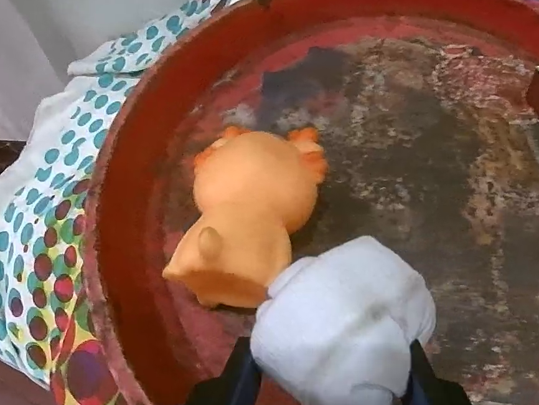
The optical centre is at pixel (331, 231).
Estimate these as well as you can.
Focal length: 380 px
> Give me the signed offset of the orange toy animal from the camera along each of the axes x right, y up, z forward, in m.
(-0.028, 0.007, 0.138)
